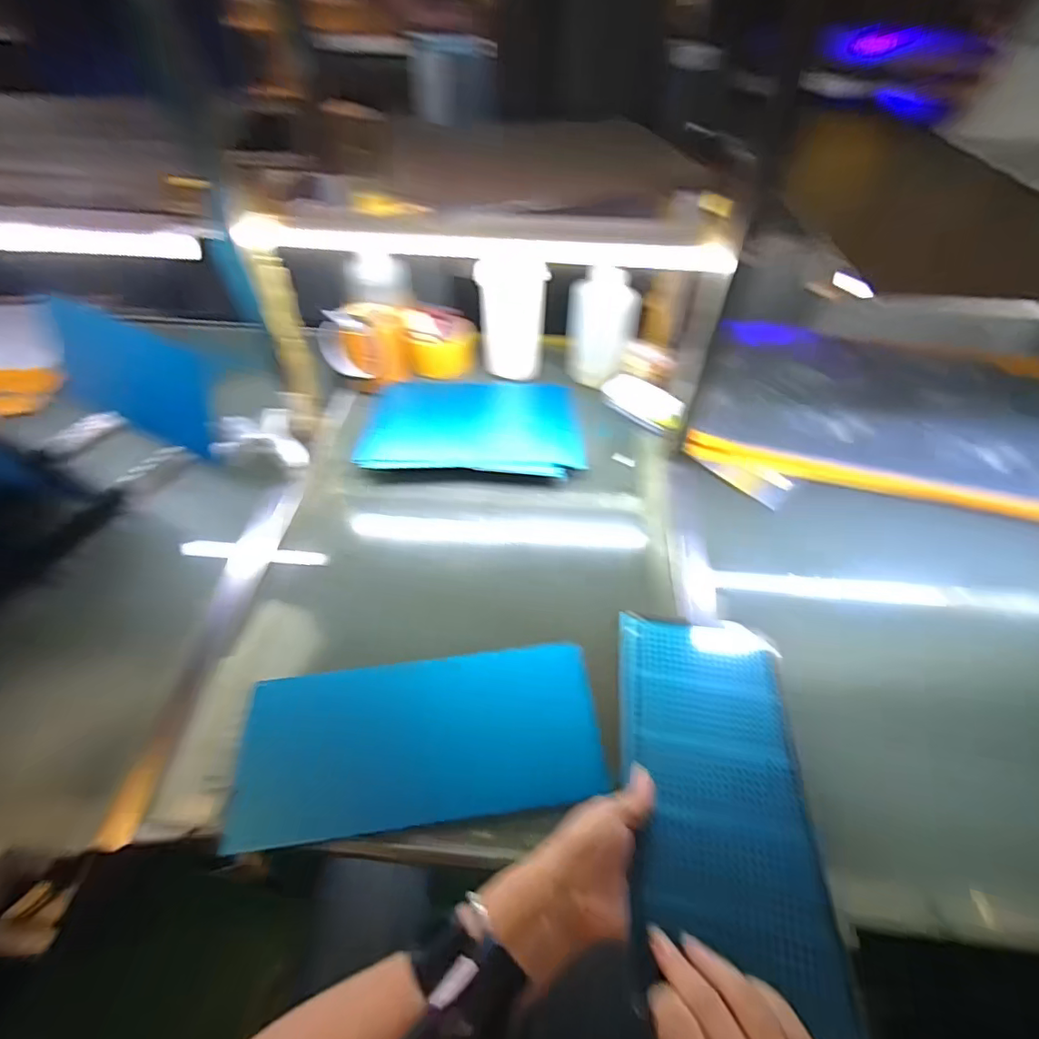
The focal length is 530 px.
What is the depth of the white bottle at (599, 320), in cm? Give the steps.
Endpoints: (607, 266), (597, 389)
Actual size ≈ 17.9 cm
Apparent size = √((607 − 597)² + (389 − 266)²) = 123 px
Depth = focal length × actual size / apparent size = 530 × 17.9 / 123 = 77.1 cm
